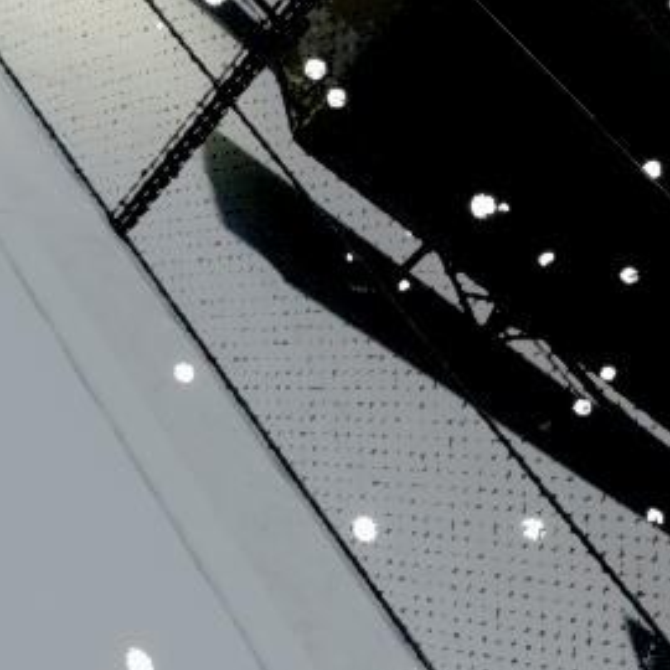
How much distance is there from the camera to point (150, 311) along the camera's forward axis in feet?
19.2

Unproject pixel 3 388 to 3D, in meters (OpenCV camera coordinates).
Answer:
(-1.75, 0.28, 4.00)

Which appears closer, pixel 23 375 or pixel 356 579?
pixel 23 375

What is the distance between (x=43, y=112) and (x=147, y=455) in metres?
3.81

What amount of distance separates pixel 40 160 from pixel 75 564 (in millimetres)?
3771

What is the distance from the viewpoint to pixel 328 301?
351 inches

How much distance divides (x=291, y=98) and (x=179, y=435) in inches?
164

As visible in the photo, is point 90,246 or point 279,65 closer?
point 90,246

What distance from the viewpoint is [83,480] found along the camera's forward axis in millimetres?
3994

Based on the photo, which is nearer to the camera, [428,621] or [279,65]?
[428,621]

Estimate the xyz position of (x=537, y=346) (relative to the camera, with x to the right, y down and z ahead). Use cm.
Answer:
(353, 22, 1462)

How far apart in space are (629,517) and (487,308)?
4.10m

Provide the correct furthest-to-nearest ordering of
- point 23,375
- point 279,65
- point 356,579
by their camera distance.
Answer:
point 279,65
point 356,579
point 23,375

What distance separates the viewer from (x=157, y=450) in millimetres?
4532

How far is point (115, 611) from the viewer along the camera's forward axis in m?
3.61

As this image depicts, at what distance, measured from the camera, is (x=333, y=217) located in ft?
36.7

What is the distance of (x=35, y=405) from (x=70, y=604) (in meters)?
1.14

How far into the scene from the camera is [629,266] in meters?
9.08

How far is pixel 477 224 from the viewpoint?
27.6 ft

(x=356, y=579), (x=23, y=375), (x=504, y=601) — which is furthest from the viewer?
(x=504, y=601)

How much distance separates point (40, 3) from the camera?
8422mm

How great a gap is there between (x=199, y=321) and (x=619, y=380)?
236 inches

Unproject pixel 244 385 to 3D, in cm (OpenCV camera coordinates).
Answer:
(-72, 40, 611)
